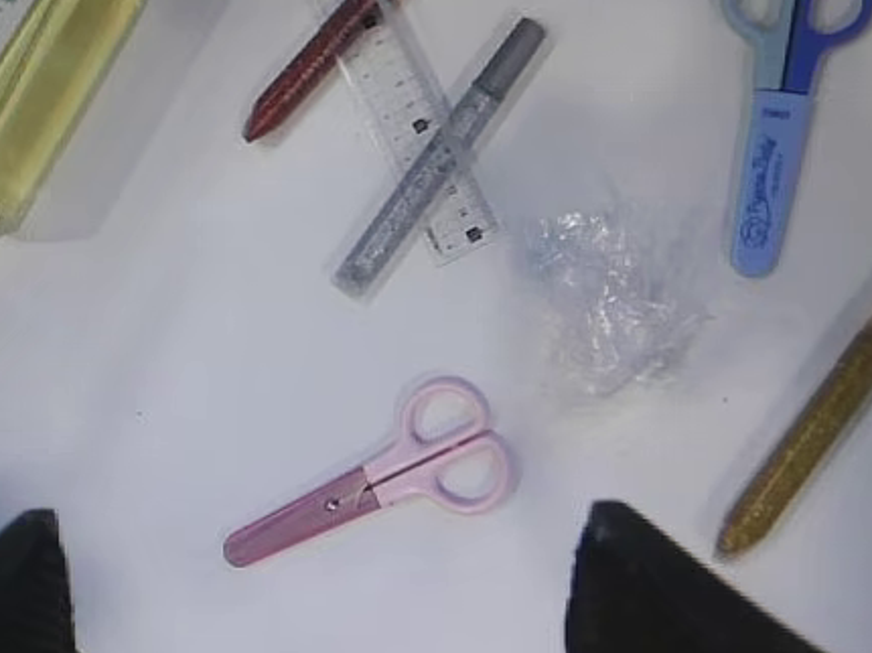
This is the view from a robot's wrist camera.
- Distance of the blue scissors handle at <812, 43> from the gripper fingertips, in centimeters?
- About 33.8 cm.
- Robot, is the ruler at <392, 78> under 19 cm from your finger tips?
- no
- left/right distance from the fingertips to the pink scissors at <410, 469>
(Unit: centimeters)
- Around 4.3 cm right.
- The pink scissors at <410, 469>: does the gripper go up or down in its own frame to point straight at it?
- Move down.
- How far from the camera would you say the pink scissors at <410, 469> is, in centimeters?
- Roughly 39.5 cm.
